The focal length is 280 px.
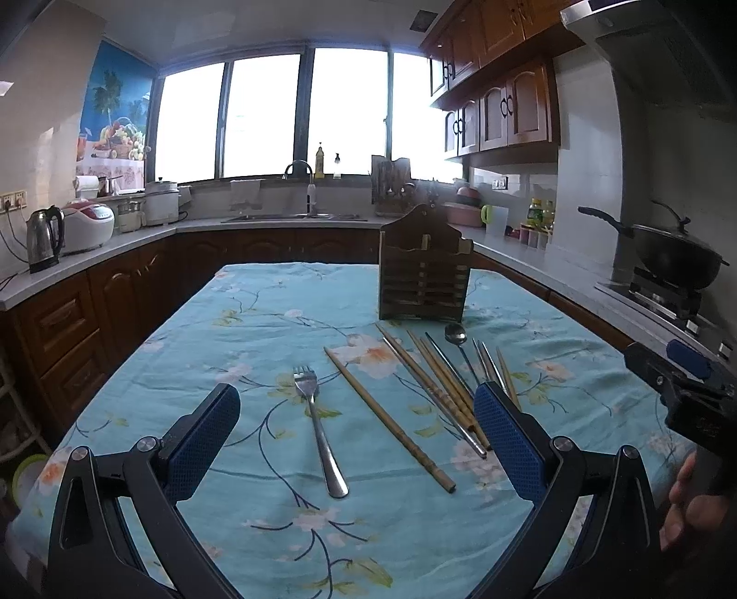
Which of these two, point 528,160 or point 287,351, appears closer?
point 287,351

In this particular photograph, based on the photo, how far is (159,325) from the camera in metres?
1.224

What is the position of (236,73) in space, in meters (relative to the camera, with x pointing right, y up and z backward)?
(-0.964, 1.855, -1.597)

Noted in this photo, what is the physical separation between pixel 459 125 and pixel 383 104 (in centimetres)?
67.2

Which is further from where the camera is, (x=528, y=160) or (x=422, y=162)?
(x=422, y=162)

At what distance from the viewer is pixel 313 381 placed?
286mm

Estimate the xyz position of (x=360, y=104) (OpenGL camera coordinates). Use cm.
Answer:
(4.6, 152.6, -180.8)

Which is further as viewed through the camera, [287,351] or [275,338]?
[275,338]

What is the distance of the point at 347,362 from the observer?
0.335m

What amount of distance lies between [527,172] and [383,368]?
1.596 meters

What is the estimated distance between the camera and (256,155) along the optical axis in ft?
6.189

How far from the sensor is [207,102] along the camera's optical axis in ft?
5.394

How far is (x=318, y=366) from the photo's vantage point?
325 mm

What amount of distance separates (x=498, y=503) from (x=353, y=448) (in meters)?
0.127

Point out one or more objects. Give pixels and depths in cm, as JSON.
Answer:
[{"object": "fork", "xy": [319, 431], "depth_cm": 22.8}, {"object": "tabletop", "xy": [258, 304], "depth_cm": 48.9}]

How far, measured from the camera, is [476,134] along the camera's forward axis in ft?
4.366

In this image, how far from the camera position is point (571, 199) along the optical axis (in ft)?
2.558

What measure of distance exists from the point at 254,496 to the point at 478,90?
1878mm
